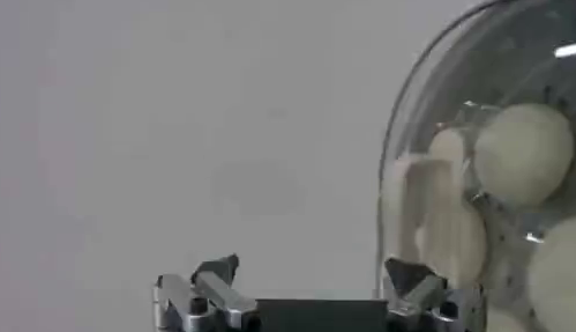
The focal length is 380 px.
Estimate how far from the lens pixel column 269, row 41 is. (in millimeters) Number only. 574
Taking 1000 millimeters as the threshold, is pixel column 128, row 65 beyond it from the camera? no
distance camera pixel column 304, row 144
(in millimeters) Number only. 591
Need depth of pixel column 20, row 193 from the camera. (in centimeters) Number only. 58.0
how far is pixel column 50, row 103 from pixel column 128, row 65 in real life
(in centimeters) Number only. 13.0
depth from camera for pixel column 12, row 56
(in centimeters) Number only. 56.2
